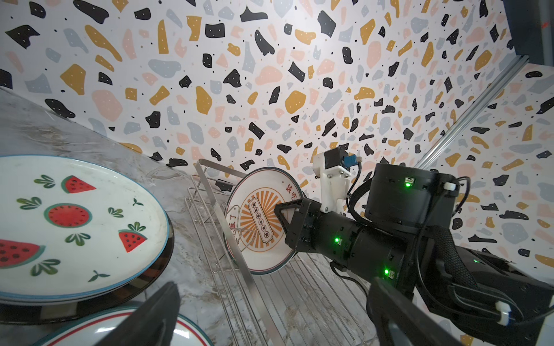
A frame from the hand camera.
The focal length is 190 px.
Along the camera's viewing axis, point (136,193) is 32.8 cm out.
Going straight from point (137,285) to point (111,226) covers 8.6 cm.
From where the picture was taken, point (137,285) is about 23.4 cm away.
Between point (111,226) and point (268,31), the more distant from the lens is point (268,31).
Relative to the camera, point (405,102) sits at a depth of 67.6 cm.
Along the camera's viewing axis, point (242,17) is 43.9 cm out.
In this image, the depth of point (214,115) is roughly 52.2 cm.
